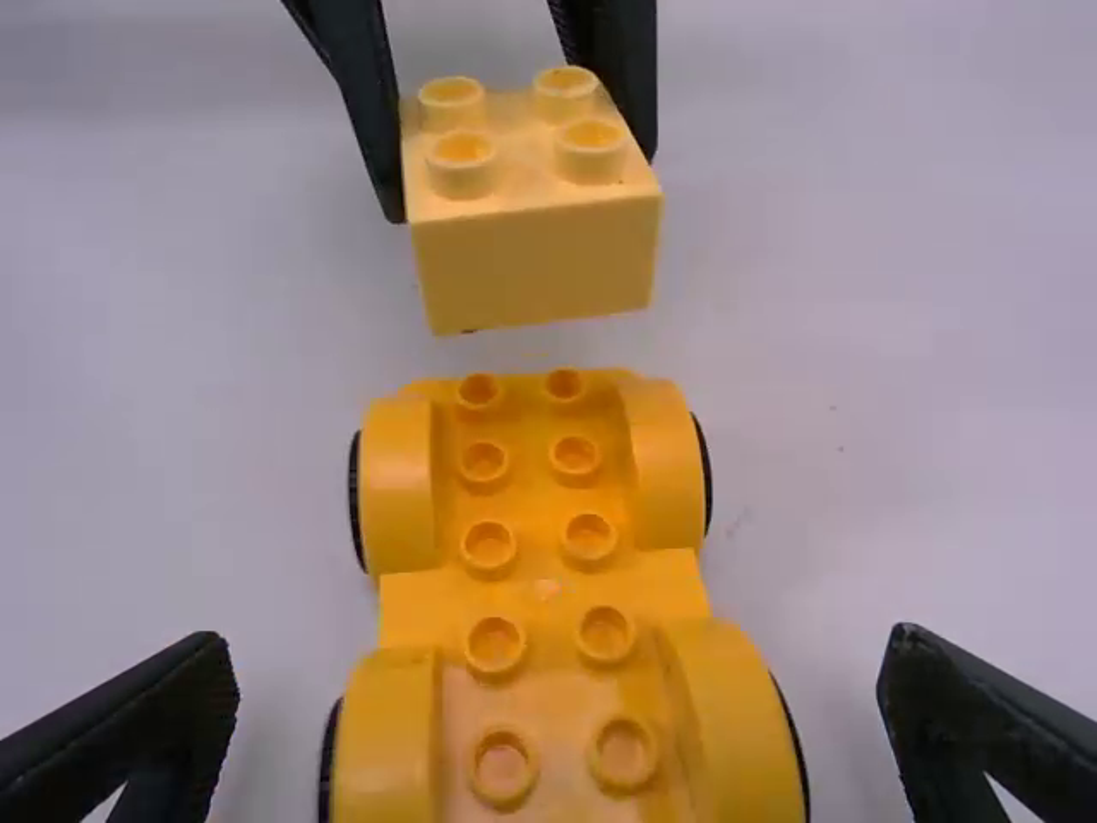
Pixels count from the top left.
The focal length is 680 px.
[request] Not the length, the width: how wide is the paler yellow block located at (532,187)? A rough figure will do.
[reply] ~32 millimetres.
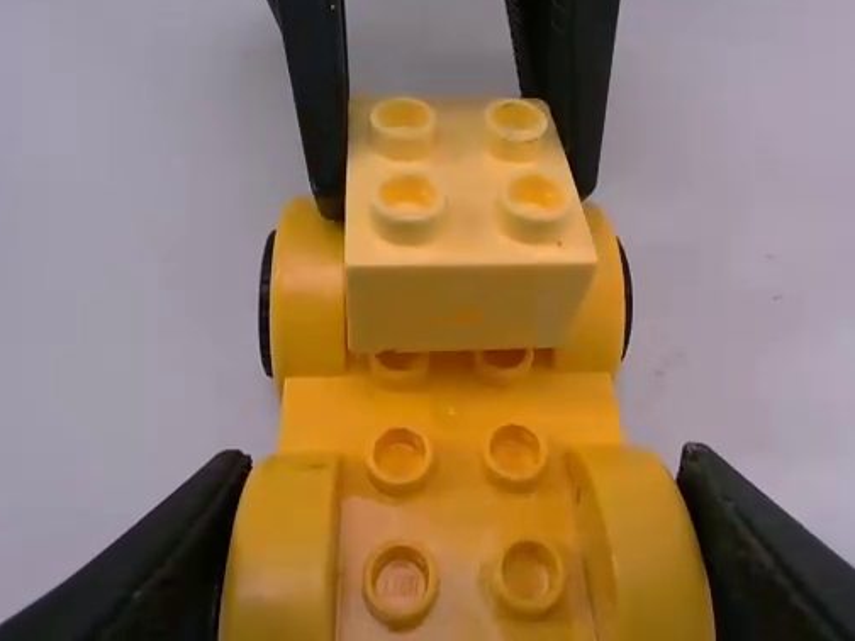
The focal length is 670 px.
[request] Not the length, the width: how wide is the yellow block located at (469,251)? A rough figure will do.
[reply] ~32 millimetres.
